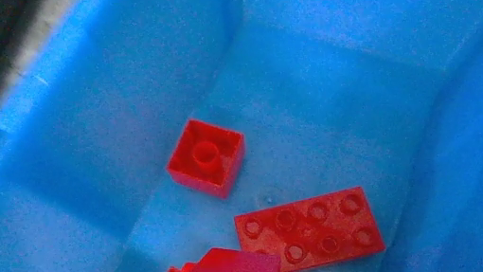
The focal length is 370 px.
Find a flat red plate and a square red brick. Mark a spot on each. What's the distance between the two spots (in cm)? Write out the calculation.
Flat red plate: pixel (309, 228), depth ≈ 17.2 cm
Square red brick: pixel (205, 156), depth ≈ 19.5 cm
Gap in the image plane ≈ 5.9 cm
Depth gap = 19.5 - 17.2 = 2.3 cm
Straight-line distance = √(gap in the image plane² + depth gap²) = √(5.9² + 2.3²) = 6.3 cm
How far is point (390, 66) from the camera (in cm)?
20.7
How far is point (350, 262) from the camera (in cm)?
18.2
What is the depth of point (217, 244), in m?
0.20
